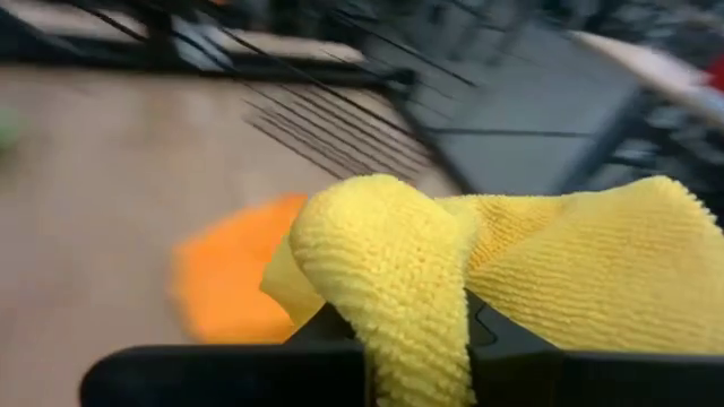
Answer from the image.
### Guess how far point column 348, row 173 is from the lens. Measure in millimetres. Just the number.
487

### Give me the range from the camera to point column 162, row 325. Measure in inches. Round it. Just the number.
11

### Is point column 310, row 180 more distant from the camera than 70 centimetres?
no

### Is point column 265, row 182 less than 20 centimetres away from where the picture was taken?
no

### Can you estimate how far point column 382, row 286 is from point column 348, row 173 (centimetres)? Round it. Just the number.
42

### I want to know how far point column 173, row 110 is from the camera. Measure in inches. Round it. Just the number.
18

